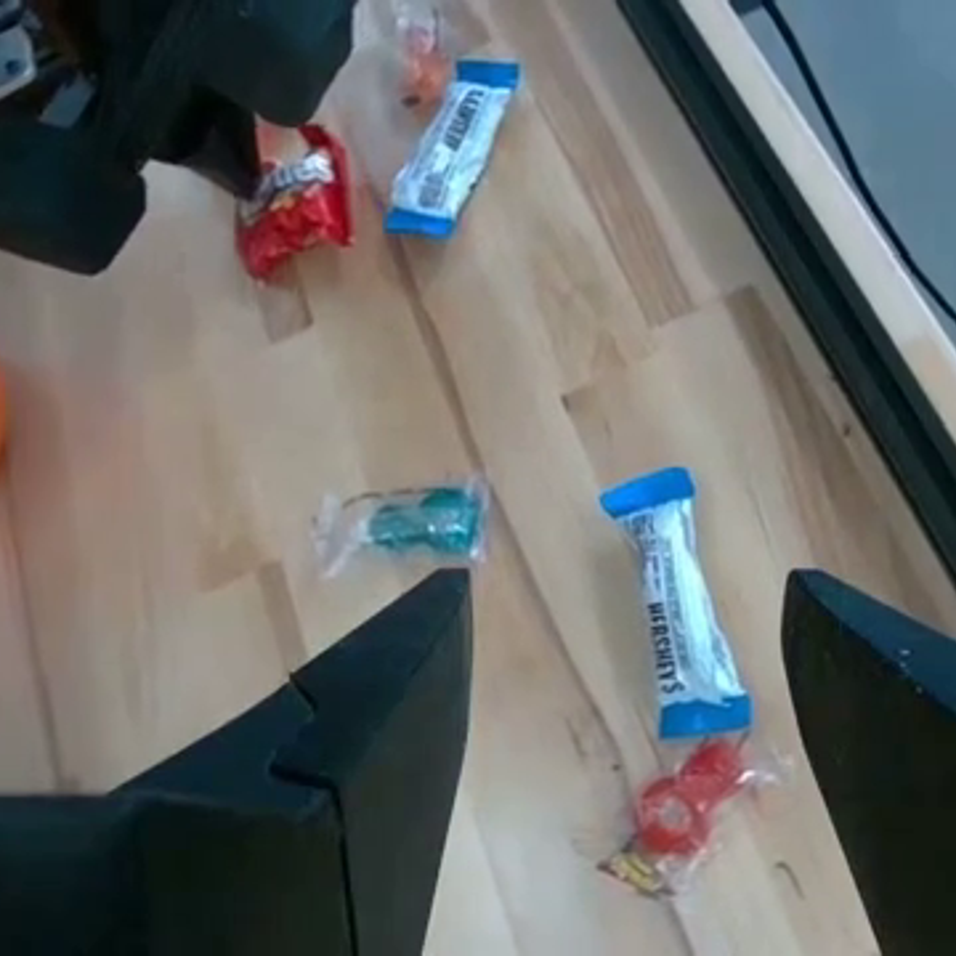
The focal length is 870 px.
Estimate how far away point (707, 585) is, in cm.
30.8
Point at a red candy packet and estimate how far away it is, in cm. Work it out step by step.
Position in the image: (293, 216)
Opposite edges: (243, 204), (349, 198)
Size in the image = √((349 − 243)² + (204 − 198)²) = 106 px
True size ≈ 4.9 cm
Distance = focal length × true size ÷ size in the image = 870 × 4.9 ÷ 106 = 40.2 cm
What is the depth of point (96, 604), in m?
0.367
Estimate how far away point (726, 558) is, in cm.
30.9
